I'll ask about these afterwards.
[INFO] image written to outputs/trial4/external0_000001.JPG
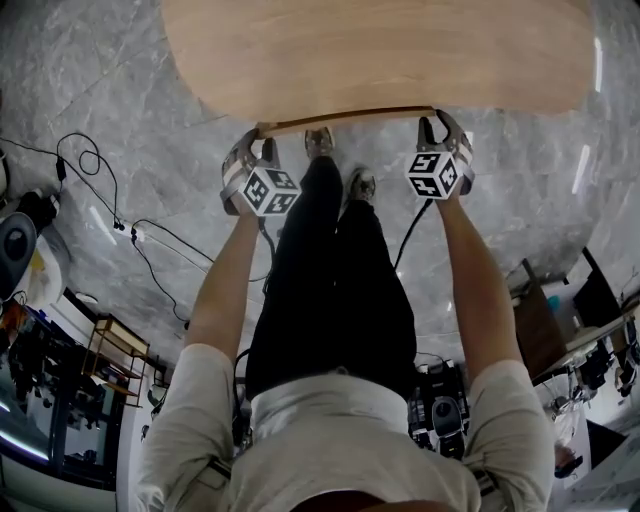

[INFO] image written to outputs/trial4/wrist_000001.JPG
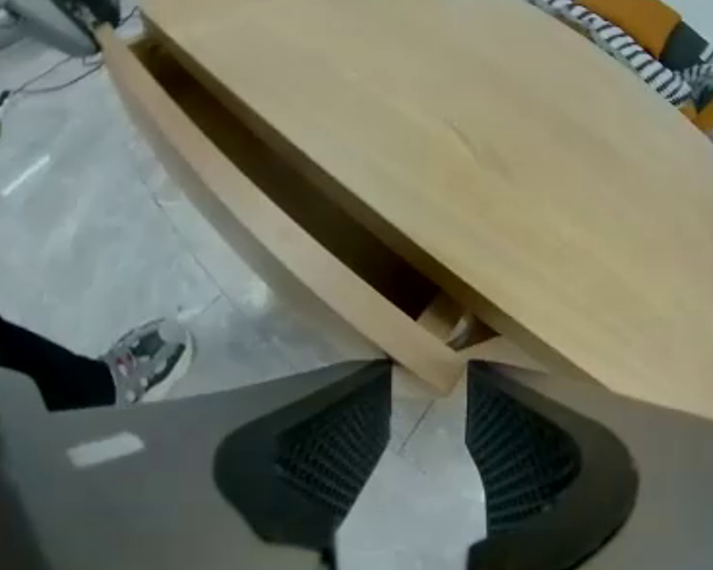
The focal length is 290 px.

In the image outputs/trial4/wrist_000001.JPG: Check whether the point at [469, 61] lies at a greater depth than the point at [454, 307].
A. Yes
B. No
A
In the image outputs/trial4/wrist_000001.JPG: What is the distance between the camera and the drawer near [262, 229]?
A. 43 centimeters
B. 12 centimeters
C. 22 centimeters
B
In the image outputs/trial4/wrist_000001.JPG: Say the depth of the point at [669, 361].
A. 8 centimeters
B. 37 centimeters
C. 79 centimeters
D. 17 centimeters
A
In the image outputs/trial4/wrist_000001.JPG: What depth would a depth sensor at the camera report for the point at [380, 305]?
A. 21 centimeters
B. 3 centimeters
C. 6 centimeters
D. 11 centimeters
D
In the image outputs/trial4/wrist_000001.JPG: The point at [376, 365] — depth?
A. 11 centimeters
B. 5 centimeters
A
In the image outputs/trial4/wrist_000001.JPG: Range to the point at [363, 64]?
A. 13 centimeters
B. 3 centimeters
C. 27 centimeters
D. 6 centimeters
A
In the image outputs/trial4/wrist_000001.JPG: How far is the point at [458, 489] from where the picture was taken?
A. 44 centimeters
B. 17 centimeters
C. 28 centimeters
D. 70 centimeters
A
